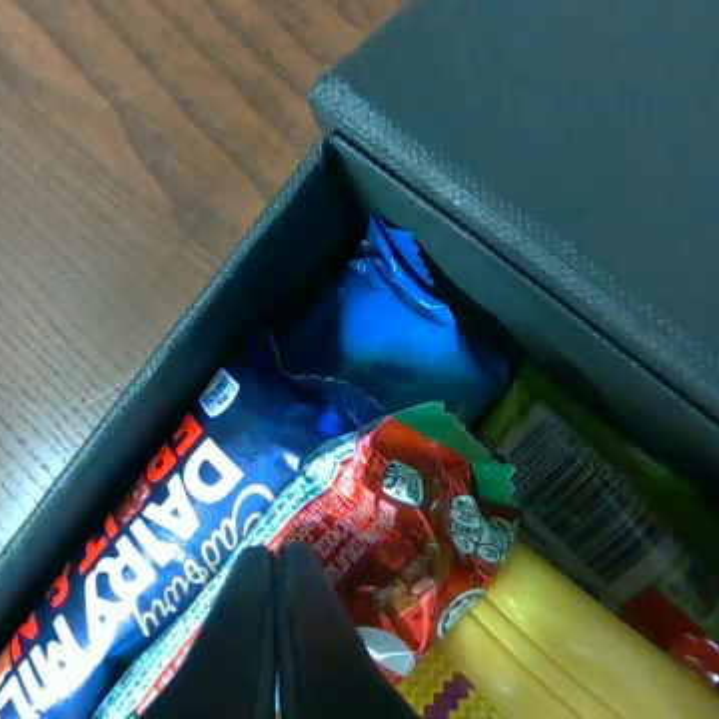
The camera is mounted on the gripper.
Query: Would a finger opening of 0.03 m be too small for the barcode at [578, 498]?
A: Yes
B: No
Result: B
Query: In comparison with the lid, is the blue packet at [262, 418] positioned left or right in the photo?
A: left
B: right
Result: A
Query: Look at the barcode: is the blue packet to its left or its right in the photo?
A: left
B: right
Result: A
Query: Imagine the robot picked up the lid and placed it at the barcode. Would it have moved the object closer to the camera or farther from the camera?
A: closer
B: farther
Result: B
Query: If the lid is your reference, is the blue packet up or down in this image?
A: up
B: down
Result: B
